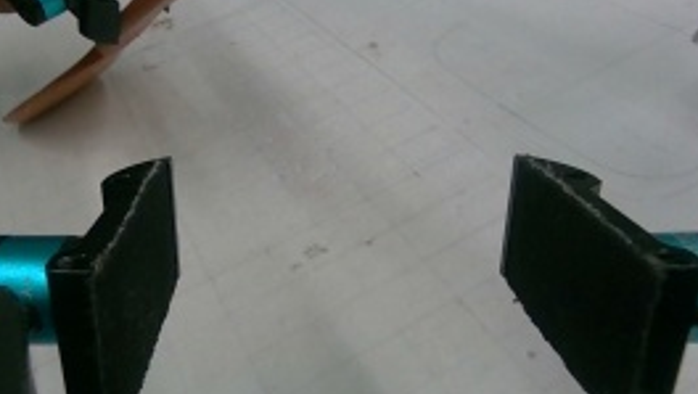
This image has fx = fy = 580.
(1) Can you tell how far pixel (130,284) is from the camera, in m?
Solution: 0.079 meters
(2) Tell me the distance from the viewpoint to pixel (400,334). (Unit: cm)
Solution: 19.5 centimeters
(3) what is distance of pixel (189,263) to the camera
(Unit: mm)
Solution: 227 millimeters
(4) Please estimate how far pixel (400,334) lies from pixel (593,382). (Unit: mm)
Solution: 112 millimeters
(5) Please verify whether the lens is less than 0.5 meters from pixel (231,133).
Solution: yes
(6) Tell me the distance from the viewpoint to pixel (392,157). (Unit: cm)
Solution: 25.5 centimeters
